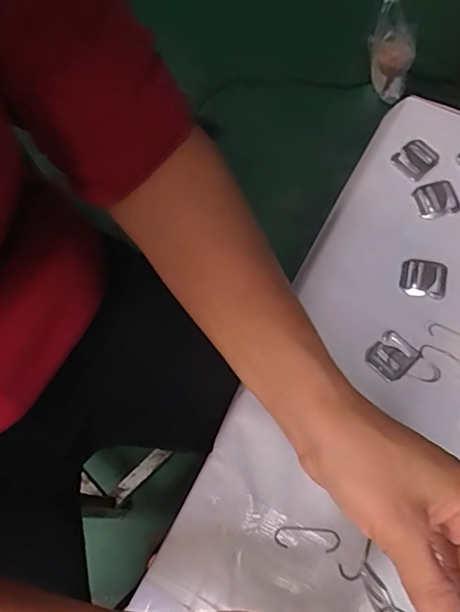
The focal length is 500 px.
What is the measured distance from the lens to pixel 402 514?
0.201m

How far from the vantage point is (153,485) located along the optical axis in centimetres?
105.4

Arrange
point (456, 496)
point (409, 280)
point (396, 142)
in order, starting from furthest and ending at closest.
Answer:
1. point (396, 142)
2. point (409, 280)
3. point (456, 496)

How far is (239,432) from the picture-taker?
1.149 feet

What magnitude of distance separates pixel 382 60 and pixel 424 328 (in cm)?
122.7

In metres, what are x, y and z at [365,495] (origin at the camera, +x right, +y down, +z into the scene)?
(0.058, 0.082, 0.209)

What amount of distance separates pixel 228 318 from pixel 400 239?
192mm

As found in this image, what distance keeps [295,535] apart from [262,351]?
0.154 metres

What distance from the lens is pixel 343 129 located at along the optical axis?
1.524m

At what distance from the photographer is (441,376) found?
360 millimetres

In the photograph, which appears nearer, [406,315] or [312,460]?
[312,460]

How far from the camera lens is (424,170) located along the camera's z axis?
0.415 meters

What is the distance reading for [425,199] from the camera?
1.343 feet

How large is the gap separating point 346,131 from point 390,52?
0.235 m

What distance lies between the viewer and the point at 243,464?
343mm

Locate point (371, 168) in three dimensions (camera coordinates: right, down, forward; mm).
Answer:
(117, -113, 422)

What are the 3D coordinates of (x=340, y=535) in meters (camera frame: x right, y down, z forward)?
(0.074, 0.155, 0.324)

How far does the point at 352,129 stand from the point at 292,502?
137.9 centimetres

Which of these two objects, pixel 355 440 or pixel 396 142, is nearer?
pixel 355 440

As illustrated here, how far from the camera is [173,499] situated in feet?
3.414

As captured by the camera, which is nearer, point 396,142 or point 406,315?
point 406,315

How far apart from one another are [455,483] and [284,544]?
15.2 cm

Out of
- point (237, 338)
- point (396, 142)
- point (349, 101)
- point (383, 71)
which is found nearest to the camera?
point (237, 338)
